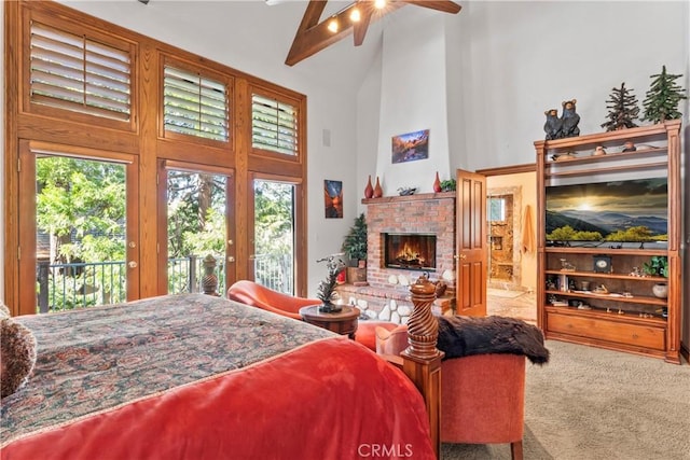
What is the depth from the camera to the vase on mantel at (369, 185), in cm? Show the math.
Edge pixels: (369, 175), (368, 199)
Physical size across the line of sight ≈ 37.7 cm
Size in the image = √((369 - 368)² + (199 - 175)²) = 24 px
Focal length ≈ 350 px
Depth = focal length · physical size / size in the image = 350 · 37.7 / 24 = 549.8 cm
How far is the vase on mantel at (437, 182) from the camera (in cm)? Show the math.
Edge pixels: (435, 172), (438, 193)
Physical size across the line of sight ≈ 28.2 cm
Size in the image = √((438 - 435)² + (193 - 172)²) = 21 px
Depth = focal length · physical size / size in the image = 350 · 28.2 / 21 = 470.0 cm
